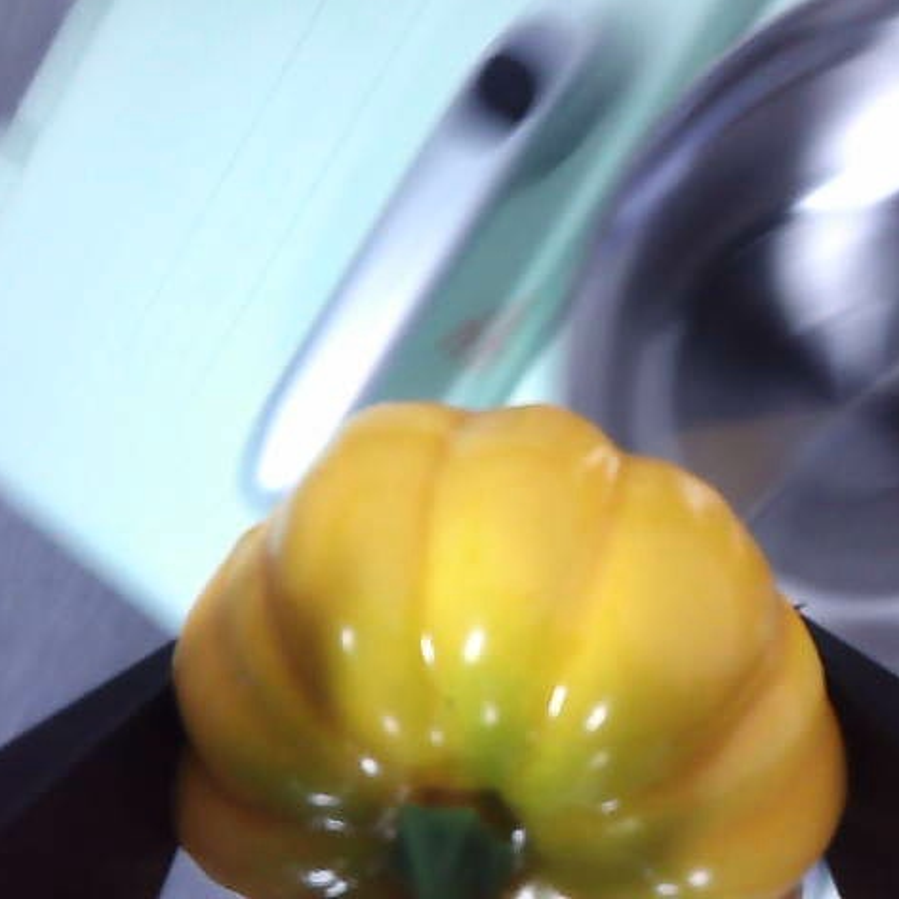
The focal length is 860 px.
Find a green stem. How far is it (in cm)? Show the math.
Location: (452, 856)
Edge pixels: (397, 852), (513, 852)
Span in the image = 513 − 397 = 116 px
Real span ≈ 1.0 cm
Depth = focal length × real span ÷ span in the image = 860 × 1.0 ÷ 116 = 7.4 cm
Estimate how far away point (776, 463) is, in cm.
21.7
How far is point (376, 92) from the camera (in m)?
0.23
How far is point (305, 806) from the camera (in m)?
0.08
